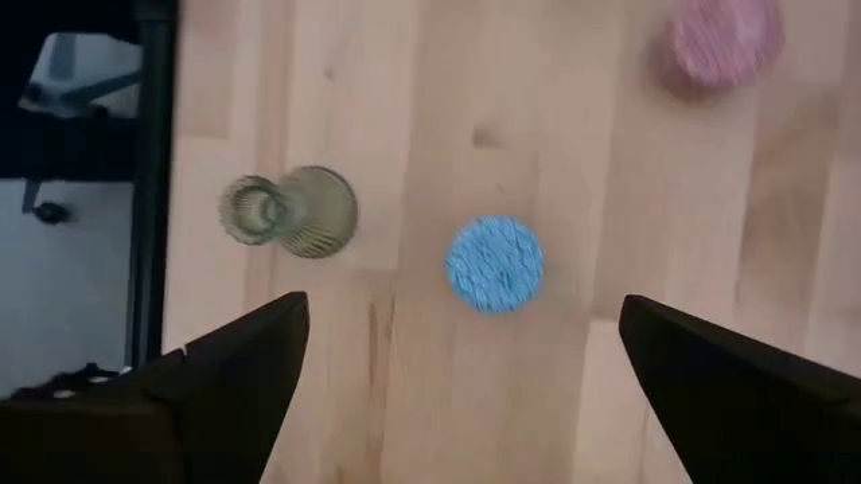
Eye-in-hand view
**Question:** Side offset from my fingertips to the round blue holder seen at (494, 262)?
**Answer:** 0.031 meters to the right

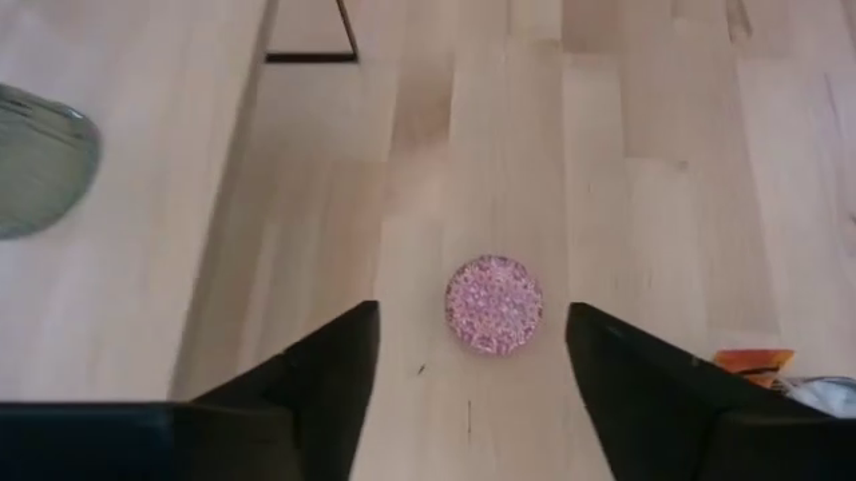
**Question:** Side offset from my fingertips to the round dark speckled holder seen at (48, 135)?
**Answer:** 0.179 meters to the left

